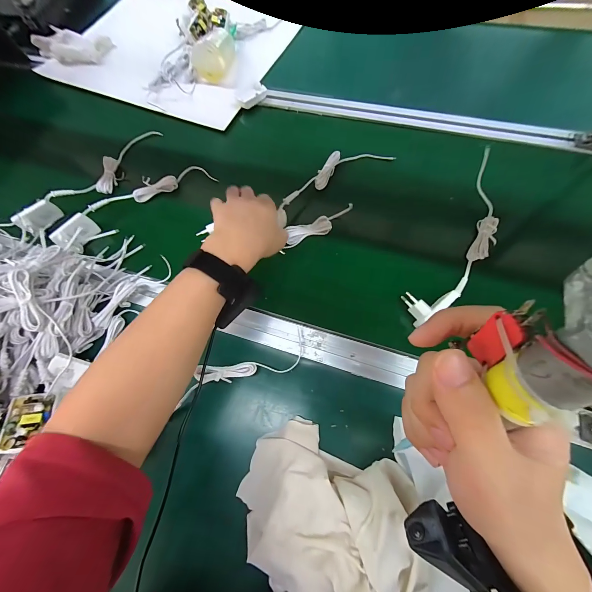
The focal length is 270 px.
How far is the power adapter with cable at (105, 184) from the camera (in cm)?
46.9
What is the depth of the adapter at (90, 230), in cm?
44.7
